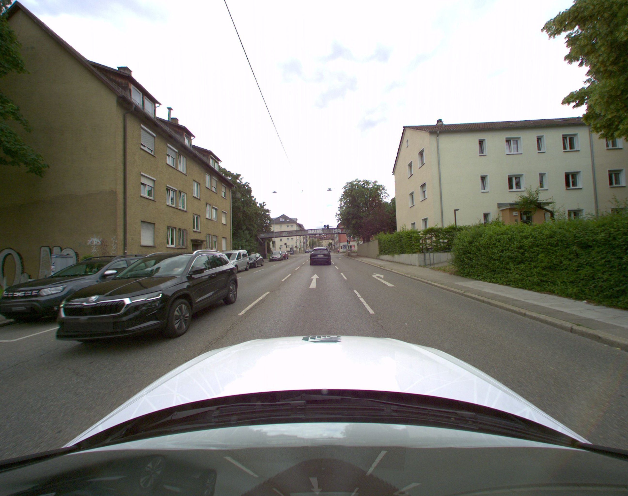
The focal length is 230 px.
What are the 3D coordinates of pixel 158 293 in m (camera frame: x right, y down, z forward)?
(-2.92, 0.84, 4.29)

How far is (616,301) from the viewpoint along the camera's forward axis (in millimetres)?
4823

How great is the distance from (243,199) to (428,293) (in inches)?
1186

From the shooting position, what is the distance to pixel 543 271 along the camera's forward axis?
653 cm

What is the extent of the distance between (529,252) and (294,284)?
26.8 feet

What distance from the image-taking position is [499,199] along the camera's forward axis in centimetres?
1812

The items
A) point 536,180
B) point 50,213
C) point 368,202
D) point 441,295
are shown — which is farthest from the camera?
point 368,202

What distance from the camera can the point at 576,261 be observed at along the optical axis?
542cm

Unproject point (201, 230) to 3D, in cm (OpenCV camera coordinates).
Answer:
(-1025, -143, 2060)

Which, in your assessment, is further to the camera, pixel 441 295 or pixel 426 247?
pixel 426 247

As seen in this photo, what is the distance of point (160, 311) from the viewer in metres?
4.23

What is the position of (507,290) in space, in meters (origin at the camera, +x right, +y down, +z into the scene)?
(5.68, 1.29, 7.07)

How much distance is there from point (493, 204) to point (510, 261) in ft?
43.9

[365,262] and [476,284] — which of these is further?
[365,262]

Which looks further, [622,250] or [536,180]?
[536,180]

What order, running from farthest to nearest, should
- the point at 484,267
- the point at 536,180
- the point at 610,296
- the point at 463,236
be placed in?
the point at 536,180
the point at 463,236
the point at 484,267
the point at 610,296

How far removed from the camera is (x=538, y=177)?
59.4ft

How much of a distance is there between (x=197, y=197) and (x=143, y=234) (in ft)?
23.6

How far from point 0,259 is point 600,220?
924 inches

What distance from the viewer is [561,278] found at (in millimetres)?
6010

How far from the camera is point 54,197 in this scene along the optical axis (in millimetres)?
12104

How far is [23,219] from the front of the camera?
12.1m

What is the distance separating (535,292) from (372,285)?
190 inches
